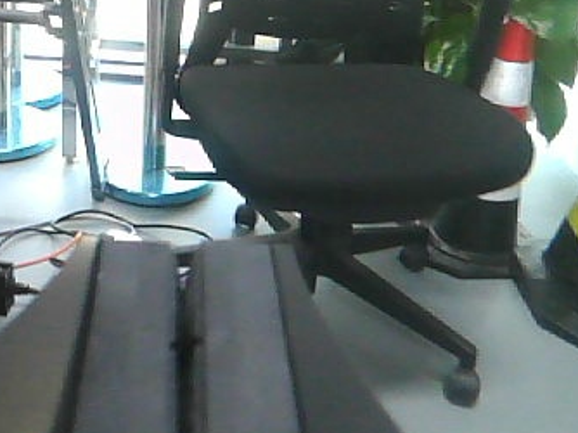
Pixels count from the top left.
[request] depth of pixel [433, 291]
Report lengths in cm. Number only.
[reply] 179.6
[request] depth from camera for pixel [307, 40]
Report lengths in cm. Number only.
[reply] 161.5
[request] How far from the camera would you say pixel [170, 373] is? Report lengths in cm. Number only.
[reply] 8.8
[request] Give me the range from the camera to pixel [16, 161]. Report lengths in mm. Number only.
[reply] 2068
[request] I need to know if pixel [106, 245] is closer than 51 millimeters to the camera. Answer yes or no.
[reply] No.
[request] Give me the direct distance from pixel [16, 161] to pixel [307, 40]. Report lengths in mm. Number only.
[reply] 871
